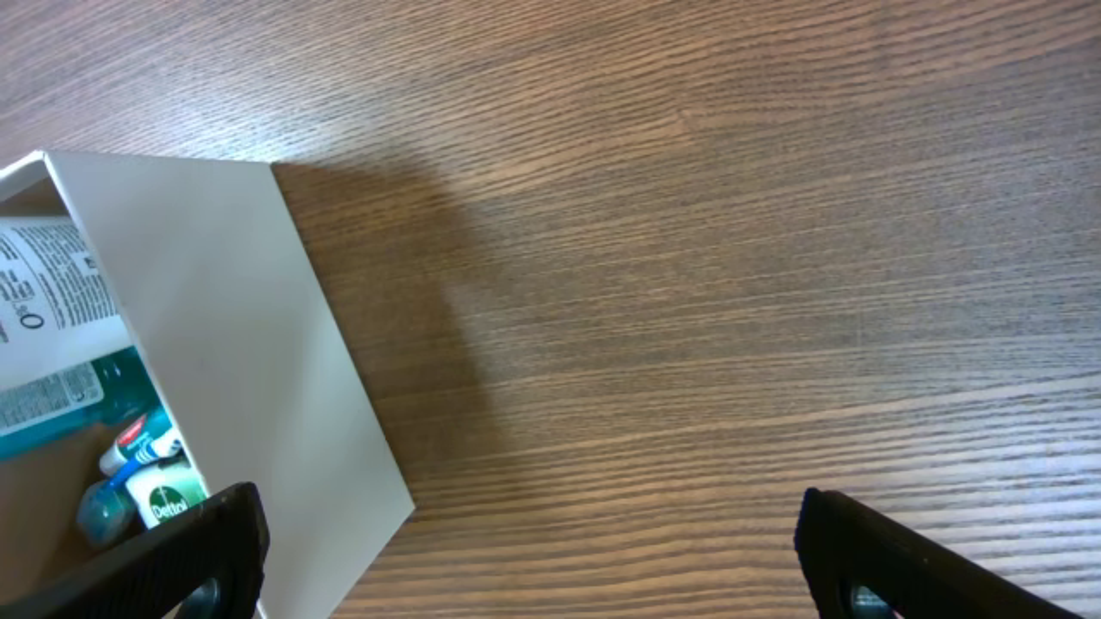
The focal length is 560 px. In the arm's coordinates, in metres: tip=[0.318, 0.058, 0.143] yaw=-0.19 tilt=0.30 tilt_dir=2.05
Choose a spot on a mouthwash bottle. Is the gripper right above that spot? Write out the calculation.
Mouthwash bottle: at (100, 392)
Going straight down, the gripper lands at: (613, 319)
Gap right in the image ≈ -0.232 m
Gap up in the image ≈ -0.036 m
Image right, in the arm's axes = (cos(yaw), sin(yaw)) = (cos(-0.19), sin(-0.19)) = (0.982, -0.189)
Image up, in the arm's axes = (-sin(yaw), cos(yaw)) = (0.189, 0.982)
Move = gap right · image right + gap up · image up = -0.232 · (0.982, -0.189) + (-0.036) · (0.189, 0.982) = (-0.235, 0.008) m
Target = tip + move = (0.318, 0.058) + (-0.235, 0.008) = (0.083, 0.066) m
Distance to move = √((-0.235)² + 0.008²) = 0.235 m
Lined up (within 0.02 m)? 0.235 ≥ 0.02, so no
